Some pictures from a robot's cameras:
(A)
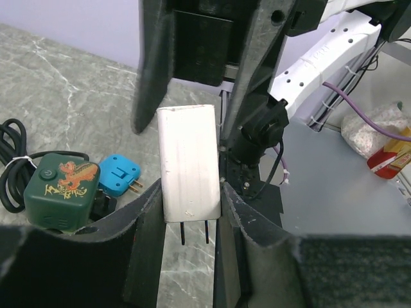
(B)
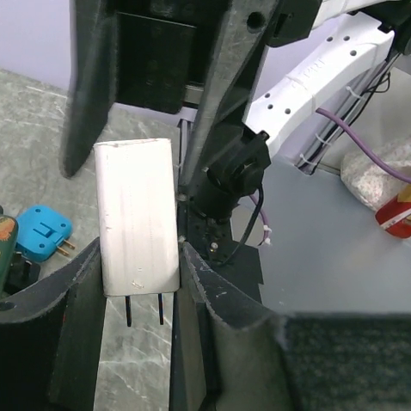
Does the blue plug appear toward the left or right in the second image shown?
left
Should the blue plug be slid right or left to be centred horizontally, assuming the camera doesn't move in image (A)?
right
